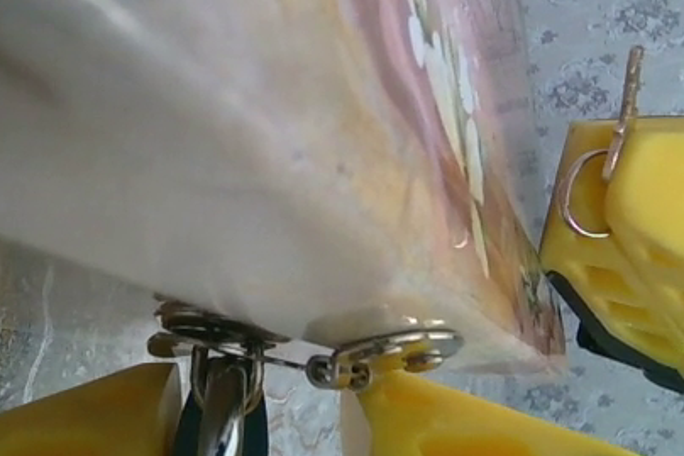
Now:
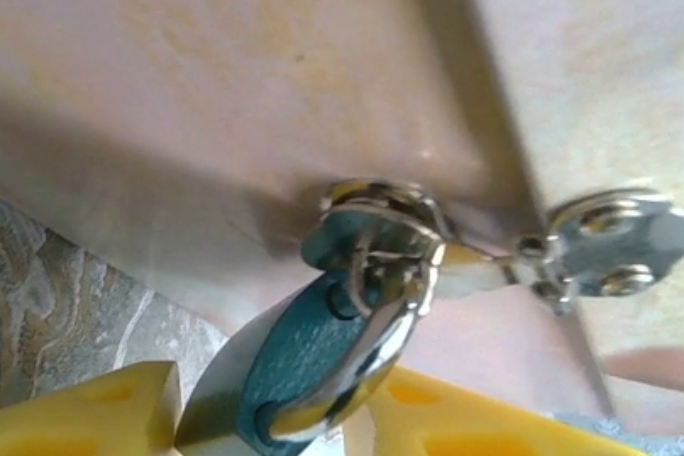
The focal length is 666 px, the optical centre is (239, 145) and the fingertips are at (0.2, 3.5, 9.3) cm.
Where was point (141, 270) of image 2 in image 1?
[37, 318]
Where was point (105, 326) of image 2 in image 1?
[8, 377]
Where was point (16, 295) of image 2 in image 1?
out of view
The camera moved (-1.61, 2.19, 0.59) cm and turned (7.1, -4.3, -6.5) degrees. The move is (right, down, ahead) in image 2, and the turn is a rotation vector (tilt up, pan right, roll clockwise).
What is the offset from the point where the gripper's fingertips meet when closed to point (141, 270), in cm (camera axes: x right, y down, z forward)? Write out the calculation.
In image 1: (37, 318)
Lens distortion: small
Without the rotation = (37, 318) rotated by (-7.1, 4.3, 6.5) degrees = (61, 383)
Shift in y = 383 - 270 = 113 px
Pixels from centre = 383 - 145 = 238 px
Depth = (focal length × move down - pixels from centre × move ahead) / shift = (666 × 2.19 - 238 × 0.59) / 113 = (1458.54 - 140.42) / 113 = 1318.12 / 113 = 11.7 cm
Right of the camera = (x - centre x) × depth / focal length = (141 - 239) × 11.7 / 666 = -1.7 cm
Down from the camera = (y - centre y) × depth / focal length = (270 - 145) × 11.7 / 666 = 2.2 cm
Offset = (right, down, depth) - fingertips = (-1.7, 2.2, 11.7) - (0.2, 3.5, 9.3) = (-1.9, -1.3, 2.4) cm
Would the fingertips close on that exact spot? no
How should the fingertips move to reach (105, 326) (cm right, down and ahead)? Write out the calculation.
In image 1: (8, 377)
Lens distortion: small
Without the rotation = (8, 377) rotated by (-7.1, 4.3, 6.5) degrees = (23, 441)
Shift in y = 441 - 326 = 115 px
Pixels from centre = 441 - 145 = 296 px
Depth = (focal length × move down - pixels from centre × move ahead) / shift = (666 × 2.19 - 296 × 0.59) / 115 = (1458.54 - 174.64) / 115 = 1283.9 / 115 = 11.2 cm
Right of the camera = (x - centre x) × depth / focal length = (105 - 239) × 11.2 / 666 = -2.3 cm
Down from the camera = (y - centre y) × depth / focal length = (326 - 145) × 11.2 / 666 = 3.0 cm
Offset = (right, down, depth) - fingertips = (-2.3, 3.0, 11.2) - (0.2, 3.5, 9.3) = (-2.5, -0.5, 1.9) cm
Would the fingertips close on that exact spot? no
